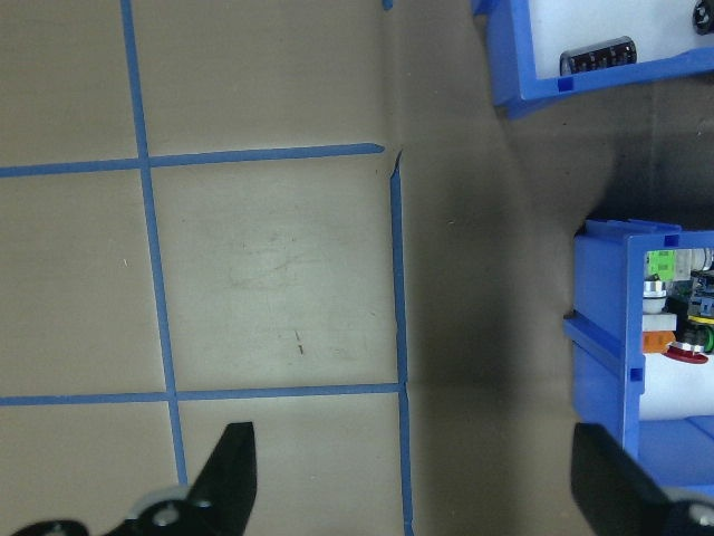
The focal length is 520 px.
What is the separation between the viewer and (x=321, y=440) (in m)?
0.54

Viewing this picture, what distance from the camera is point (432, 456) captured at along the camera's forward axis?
0.54 metres

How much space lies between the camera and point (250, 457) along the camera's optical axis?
13.9 centimetres

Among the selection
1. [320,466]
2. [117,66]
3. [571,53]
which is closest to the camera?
[571,53]

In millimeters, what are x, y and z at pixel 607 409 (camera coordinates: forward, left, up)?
(438, -209, -119)

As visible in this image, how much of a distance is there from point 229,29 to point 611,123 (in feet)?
1.20

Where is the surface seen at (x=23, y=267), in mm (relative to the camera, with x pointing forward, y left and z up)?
(526, 345, 1)

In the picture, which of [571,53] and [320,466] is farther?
[320,466]

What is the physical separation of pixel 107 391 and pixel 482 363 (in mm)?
392

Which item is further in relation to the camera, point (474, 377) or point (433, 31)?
point (474, 377)

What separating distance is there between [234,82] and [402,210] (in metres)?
0.20

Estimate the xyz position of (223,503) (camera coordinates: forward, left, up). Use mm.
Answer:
(115, 31, -52)

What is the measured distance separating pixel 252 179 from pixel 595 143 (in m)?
0.33

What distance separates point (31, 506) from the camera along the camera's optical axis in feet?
1.88

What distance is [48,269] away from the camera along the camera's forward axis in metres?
0.53

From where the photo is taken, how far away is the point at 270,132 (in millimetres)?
492

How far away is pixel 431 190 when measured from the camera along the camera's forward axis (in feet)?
1.62

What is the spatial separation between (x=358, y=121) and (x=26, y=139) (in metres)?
0.33

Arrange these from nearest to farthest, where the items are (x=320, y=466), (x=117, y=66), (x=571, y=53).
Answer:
(x=571, y=53), (x=117, y=66), (x=320, y=466)

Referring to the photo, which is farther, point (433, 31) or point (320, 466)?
point (320, 466)

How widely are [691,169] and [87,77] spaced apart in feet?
1.89

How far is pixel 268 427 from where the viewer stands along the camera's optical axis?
0.54m

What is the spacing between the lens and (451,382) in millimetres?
524
